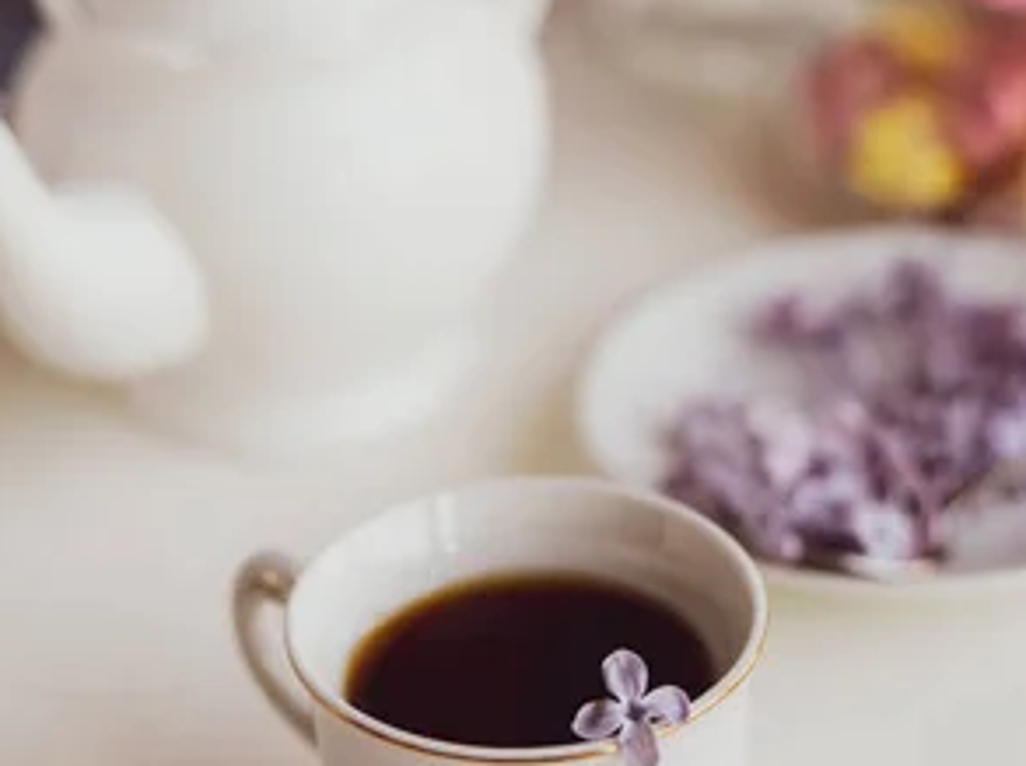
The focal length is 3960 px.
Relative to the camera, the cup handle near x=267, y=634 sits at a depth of 0.954 m.
